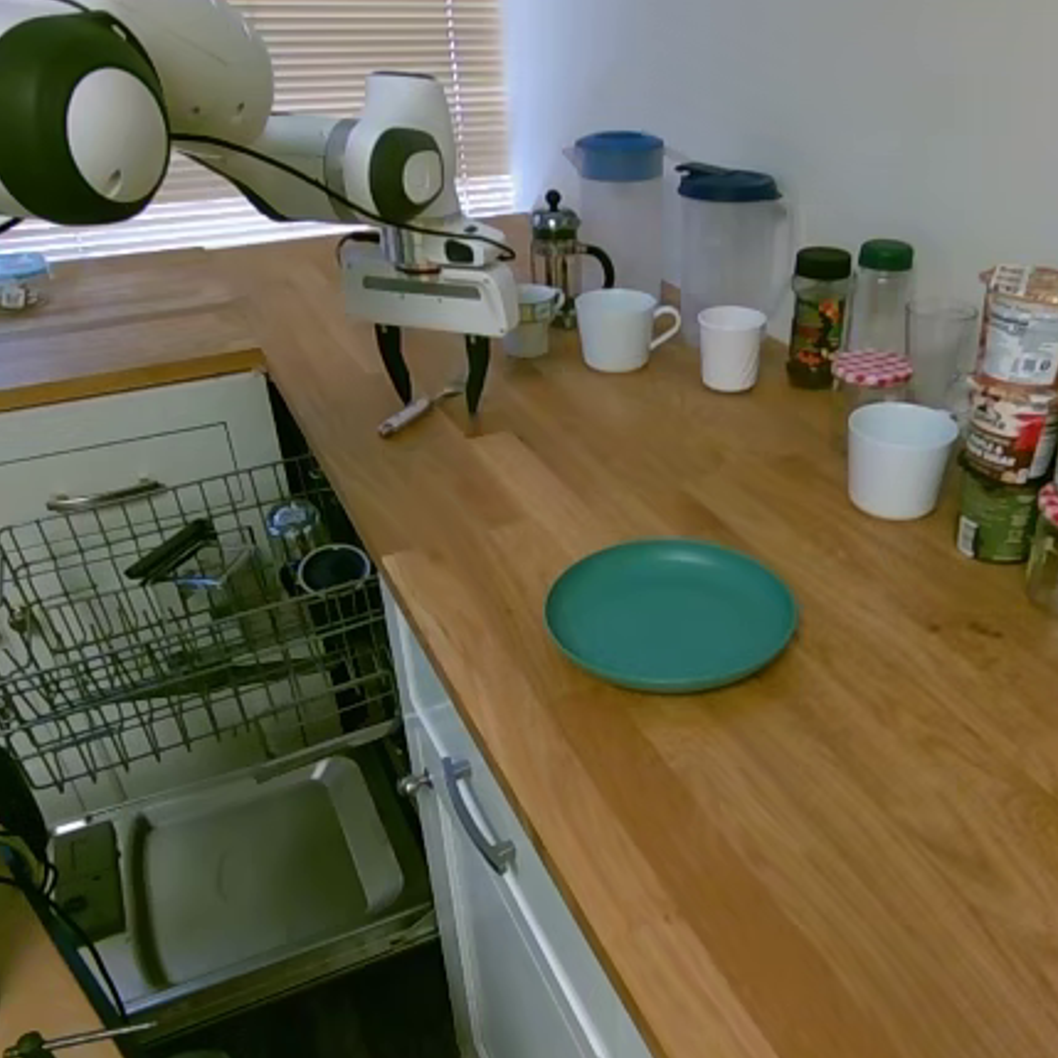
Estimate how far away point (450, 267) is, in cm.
98.9
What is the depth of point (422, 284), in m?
1.02
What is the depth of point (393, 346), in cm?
108.2
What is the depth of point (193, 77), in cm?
61.8
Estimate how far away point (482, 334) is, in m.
1.04
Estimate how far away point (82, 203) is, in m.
0.51
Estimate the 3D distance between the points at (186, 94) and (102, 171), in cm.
15.0
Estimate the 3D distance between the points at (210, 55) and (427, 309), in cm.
41.9
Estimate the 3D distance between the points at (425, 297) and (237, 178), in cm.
22.2
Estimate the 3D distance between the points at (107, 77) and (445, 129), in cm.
47.7
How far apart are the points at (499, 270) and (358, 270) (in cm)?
16.3
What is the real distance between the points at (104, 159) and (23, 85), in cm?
4.6
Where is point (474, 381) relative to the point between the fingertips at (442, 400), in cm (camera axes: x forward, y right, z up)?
-4.1, 4.5, 1.5
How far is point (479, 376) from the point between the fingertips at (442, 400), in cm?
6.6
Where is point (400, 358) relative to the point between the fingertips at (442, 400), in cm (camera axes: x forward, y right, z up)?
-2.7, -4.2, 4.3
